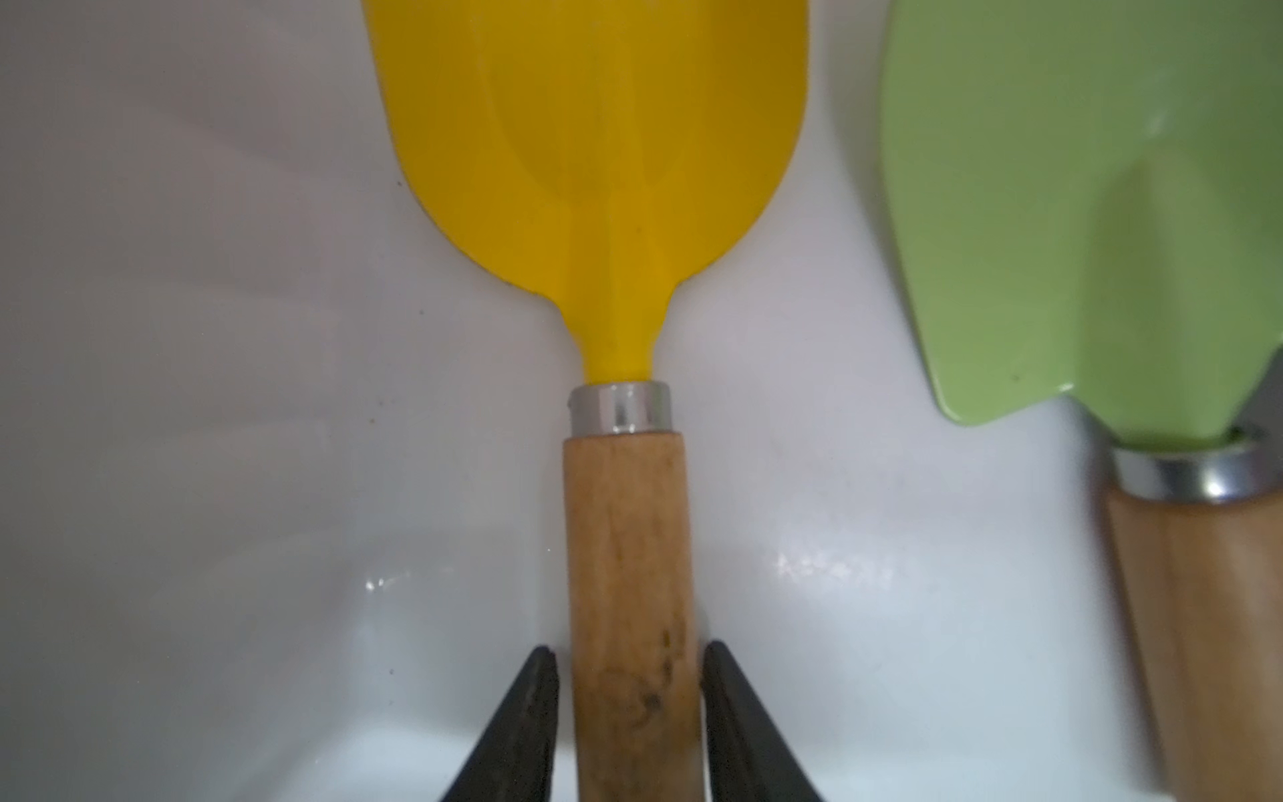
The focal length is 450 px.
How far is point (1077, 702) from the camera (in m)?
0.095
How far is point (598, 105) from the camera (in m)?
0.077
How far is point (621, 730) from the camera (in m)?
0.072
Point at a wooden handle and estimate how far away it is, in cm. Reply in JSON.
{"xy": [635, 649], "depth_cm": 7.2}
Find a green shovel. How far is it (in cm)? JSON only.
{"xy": [1084, 123], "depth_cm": 6.8}
